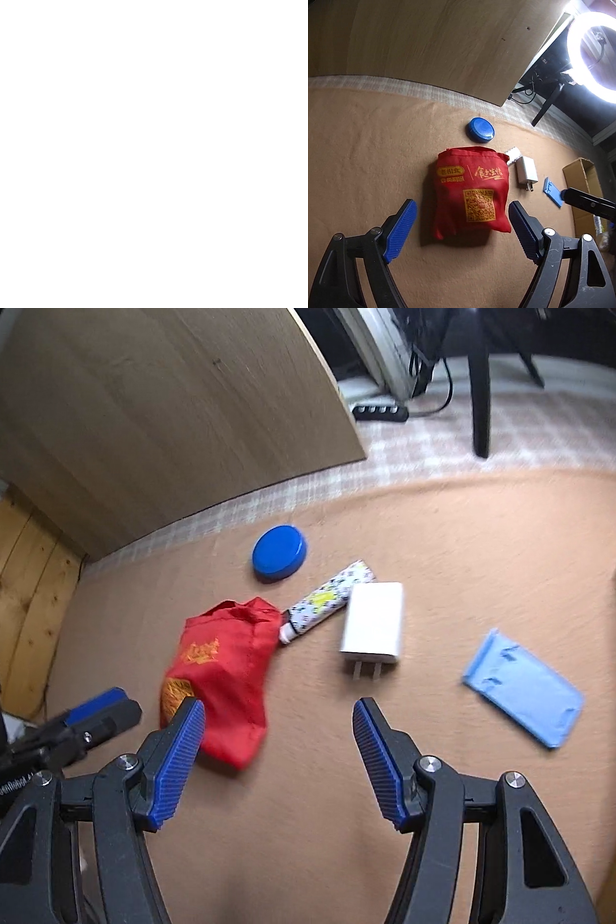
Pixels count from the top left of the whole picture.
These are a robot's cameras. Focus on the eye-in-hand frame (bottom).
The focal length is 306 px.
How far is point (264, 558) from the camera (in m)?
0.259
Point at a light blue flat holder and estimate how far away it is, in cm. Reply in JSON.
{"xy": [524, 694], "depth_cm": 12.6}
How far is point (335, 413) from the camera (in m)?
0.226
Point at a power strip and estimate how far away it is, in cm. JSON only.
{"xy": [380, 413], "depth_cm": 26.3}
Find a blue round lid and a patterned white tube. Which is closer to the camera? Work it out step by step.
Blue round lid: pixel (279, 553), depth ≈ 25.2 cm
Patterned white tube: pixel (326, 600), depth ≈ 21.3 cm
Compare the depths: 21.3 < 25.2
Closer: patterned white tube
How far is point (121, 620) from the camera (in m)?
0.387
